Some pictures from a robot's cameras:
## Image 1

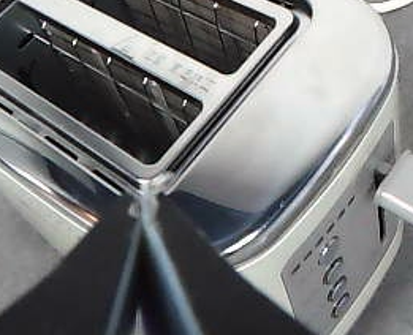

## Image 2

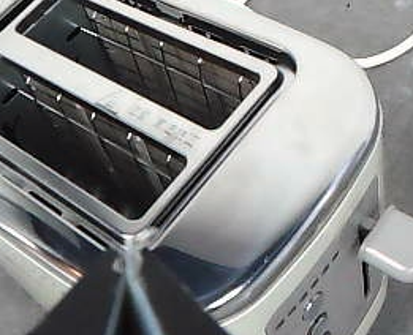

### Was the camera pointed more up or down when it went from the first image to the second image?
up

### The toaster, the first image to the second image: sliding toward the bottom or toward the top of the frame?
toward the bottom

